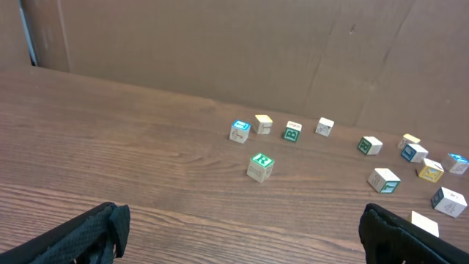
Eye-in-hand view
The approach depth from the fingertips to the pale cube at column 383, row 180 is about 9.7 in.
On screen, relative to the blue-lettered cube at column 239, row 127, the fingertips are lower.
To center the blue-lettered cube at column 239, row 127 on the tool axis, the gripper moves 0.4 in to the right and 4.6 in down.
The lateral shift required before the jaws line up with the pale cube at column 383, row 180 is 9.7 in to the right.
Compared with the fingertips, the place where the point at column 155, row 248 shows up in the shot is lower.
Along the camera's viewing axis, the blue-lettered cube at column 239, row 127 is 17.7 in out.
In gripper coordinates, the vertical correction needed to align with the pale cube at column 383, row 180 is 6.7 in down.
